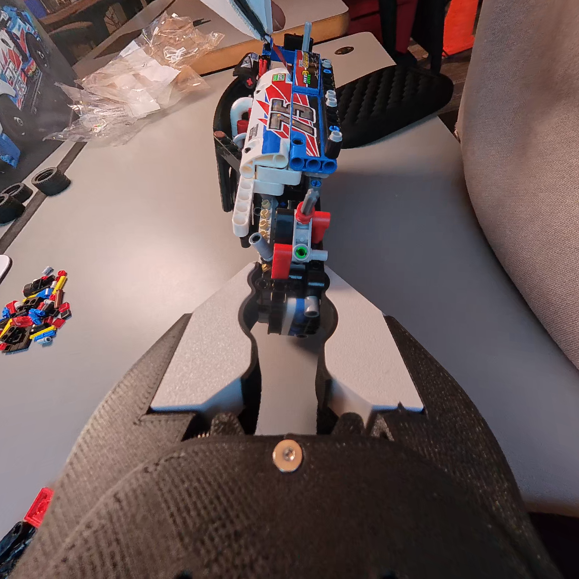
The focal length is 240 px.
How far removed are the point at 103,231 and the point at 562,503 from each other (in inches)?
17.77

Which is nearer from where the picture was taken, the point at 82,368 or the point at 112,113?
the point at 82,368

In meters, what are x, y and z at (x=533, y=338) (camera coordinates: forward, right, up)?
(0.155, 0.156, -0.031)

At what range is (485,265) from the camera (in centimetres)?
18.8

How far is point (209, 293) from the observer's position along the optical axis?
0.23 meters

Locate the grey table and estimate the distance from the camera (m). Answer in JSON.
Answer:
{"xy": [141, 219], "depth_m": 0.307}

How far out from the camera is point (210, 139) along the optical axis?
38.5cm

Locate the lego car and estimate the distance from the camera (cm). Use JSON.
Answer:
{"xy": [282, 150], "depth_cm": 11.5}

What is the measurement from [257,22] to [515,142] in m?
0.18

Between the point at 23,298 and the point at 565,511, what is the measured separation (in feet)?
1.52

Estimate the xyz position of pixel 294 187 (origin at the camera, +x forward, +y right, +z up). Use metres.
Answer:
(0.132, 0.003, 0.055)

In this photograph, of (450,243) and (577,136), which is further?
(450,243)

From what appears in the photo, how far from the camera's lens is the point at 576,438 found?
0.13 meters

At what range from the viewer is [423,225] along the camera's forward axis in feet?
0.72

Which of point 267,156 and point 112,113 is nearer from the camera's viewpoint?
point 267,156

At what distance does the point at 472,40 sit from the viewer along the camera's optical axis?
5.901 ft

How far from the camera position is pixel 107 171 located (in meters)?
0.39

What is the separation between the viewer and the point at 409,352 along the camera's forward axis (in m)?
0.08

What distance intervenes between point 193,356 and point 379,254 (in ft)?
0.59
